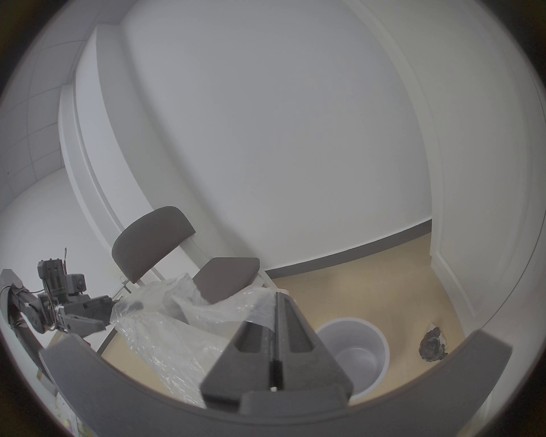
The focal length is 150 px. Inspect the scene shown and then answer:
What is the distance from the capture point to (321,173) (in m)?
0.611

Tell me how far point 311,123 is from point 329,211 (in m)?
0.410

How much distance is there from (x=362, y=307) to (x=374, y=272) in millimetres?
203

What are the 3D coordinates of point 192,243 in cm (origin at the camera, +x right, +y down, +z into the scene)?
(-42.0, 12.9, 71.1)

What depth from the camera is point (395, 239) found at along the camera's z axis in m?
0.650

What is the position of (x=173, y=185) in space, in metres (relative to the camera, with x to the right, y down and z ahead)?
(-0.562, -0.195, 0.732)

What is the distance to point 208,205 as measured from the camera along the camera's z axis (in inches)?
33.58

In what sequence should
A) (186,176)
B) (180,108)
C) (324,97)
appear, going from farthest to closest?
(186,176)
(180,108)
(324,97)

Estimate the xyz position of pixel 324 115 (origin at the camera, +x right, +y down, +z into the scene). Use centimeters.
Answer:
(21.3, -41.6, 49.2)

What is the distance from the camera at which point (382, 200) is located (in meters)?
0.586

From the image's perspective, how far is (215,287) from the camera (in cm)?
46.0

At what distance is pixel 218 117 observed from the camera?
0.588m

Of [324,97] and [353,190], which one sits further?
[353,190]

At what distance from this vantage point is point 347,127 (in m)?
0.492

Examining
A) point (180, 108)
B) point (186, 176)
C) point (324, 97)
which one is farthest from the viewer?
point (186, 176)

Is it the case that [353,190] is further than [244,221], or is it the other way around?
[244,221]

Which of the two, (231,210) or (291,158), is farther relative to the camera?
(231,210)

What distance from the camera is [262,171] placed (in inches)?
26.54

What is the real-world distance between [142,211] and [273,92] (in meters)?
0.857

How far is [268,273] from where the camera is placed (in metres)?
1.020

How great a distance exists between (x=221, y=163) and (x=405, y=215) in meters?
0.981

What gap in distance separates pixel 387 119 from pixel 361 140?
0.497 ft

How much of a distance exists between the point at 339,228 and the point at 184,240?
31.43 inches
